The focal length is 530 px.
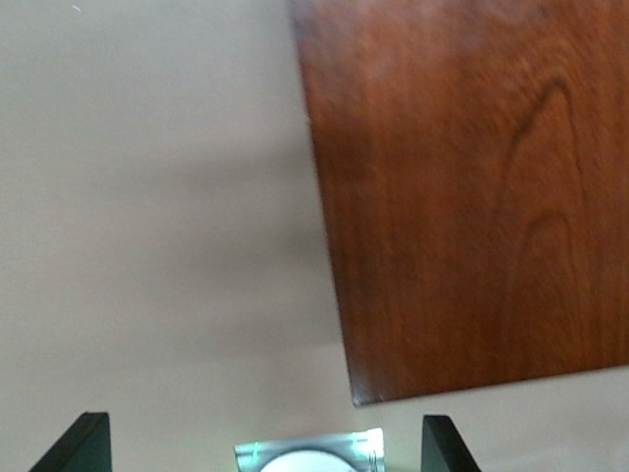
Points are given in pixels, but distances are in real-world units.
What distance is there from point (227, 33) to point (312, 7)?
0.723 ft

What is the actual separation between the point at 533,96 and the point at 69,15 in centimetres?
42.0

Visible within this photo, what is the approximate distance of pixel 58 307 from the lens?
606mm

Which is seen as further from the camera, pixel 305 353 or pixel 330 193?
pixel 305 353

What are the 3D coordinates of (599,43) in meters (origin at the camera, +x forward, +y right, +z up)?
(0.321, 0.173, 0.117)

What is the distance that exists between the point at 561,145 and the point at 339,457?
51.4 centimetres

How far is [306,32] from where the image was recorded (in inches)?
12.31

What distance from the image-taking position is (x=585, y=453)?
2.361 ft

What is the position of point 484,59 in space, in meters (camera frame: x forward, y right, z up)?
(0.322, 0.104, 0.107)

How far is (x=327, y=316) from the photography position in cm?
62.5

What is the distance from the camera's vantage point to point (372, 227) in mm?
362

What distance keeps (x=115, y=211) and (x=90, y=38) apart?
0.577ft

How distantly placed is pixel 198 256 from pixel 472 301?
12.48 inches

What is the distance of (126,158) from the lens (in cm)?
54.4

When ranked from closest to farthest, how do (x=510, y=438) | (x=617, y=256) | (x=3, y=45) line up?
(x=617, y=256)
(x=3, y=45)
(x=510, y=438)

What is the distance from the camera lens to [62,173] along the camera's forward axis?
0.547m

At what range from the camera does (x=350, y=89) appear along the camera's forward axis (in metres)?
0.326

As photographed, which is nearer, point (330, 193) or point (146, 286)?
point (330, 193)

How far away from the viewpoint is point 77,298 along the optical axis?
0.603 m

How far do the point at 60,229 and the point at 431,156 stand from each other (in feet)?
1.384

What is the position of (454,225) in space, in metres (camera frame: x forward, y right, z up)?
(0.364, 0.096, 0.008)

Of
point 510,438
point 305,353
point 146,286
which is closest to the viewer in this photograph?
point 146,286

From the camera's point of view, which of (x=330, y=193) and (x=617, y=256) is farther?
(x=617, y=256)
